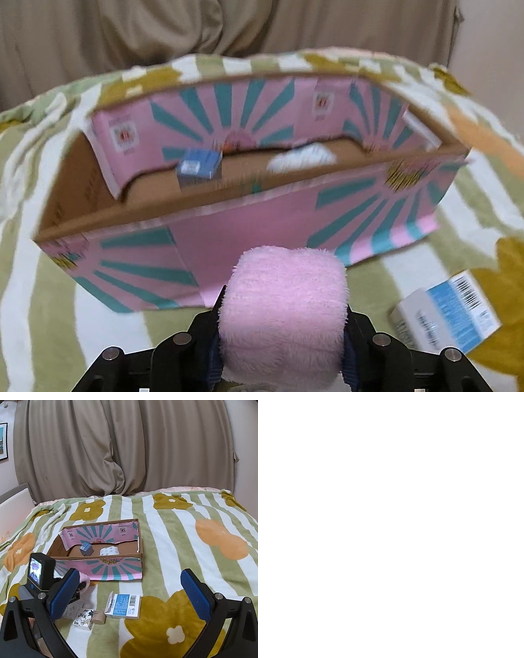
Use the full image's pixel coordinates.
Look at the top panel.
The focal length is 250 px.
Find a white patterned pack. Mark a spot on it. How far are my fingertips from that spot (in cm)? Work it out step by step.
Where the fingertips would meet: pixel (282, 294), depth ≈ 13.1 cm
White patterned pack: pixel (303, 157), depth ≈ 22.5 cm
Forward = object depth - fingertip depth = 22.5 - 13.1 = 9.4 cm
Right of the fingertips ≈ 1.9 cm
Down from the fingertips ≈ -10.3 cm
Straight-line distance = √(forward² + right² + down²) = √(9.4² + 1.9² + (-10.3)²) = 14.1 cm
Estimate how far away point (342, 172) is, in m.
0.122
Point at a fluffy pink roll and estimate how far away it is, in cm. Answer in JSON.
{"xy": [283, 310], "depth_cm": 9.0}
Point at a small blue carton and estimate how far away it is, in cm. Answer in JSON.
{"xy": [198, 167], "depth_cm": 21.0}
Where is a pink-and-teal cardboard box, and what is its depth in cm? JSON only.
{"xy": [241, 221], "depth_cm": 12.2}
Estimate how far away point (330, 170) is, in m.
0.120
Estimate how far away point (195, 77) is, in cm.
47.3
